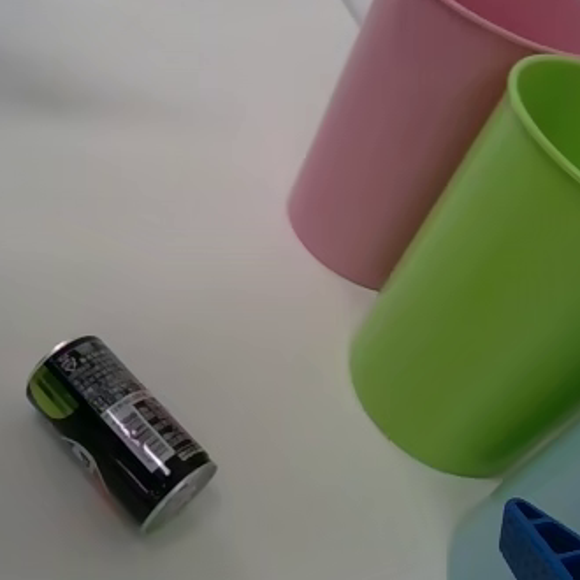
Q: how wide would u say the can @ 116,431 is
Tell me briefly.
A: roughly 50 millimetres
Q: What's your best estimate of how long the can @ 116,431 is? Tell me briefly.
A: 109 millimetres end to end.
